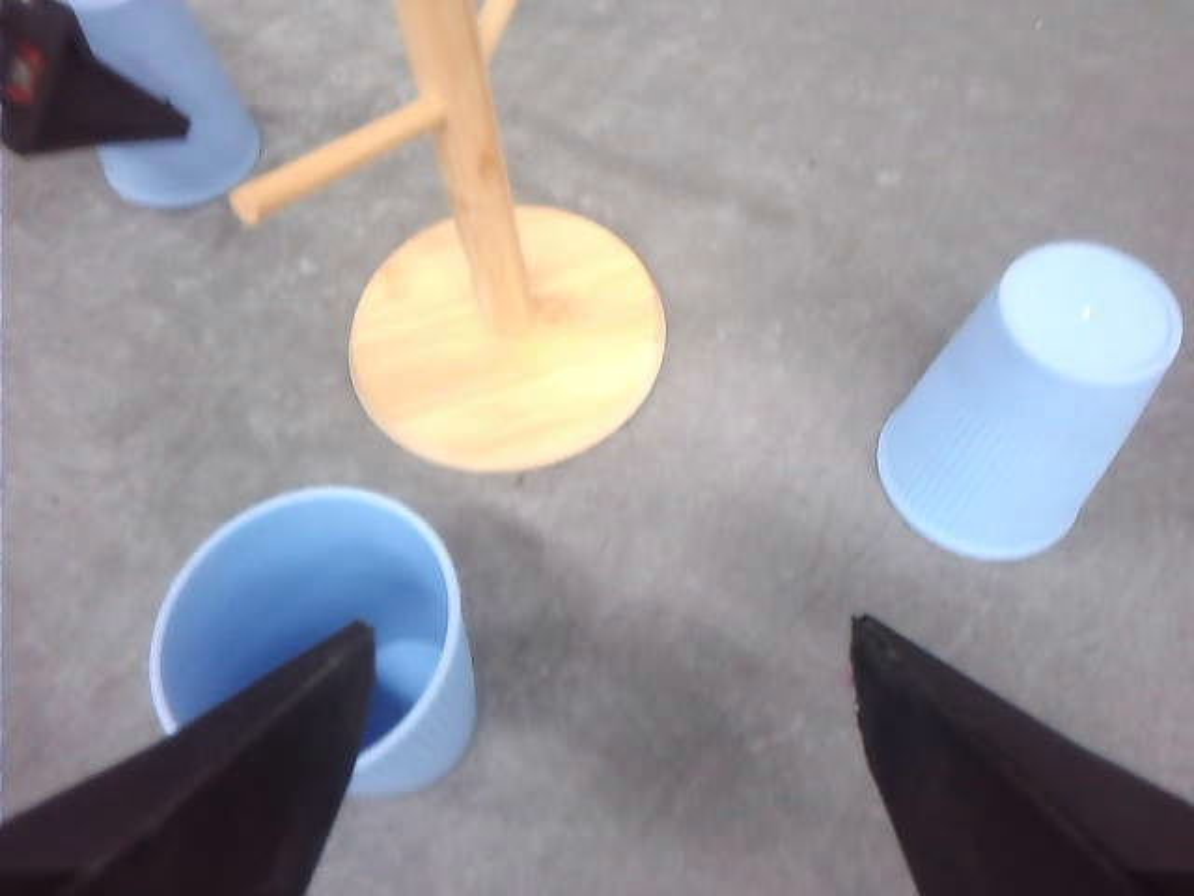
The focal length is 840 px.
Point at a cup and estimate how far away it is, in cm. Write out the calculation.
Pixel: (1013, 424)
Edge pixels: (934, 540), (1125, 254)
Apparent span = sqrt((1125 - 934)^2 + (540 - 254)^2) = 344 px
True span: about 12.7 cm
Distance from the camera = focal length * true span / apparent span = 840 * 12.7 / 344 = 31.0 cm
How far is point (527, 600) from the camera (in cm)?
34.3
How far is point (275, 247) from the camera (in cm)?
44.4
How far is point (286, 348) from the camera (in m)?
0.41
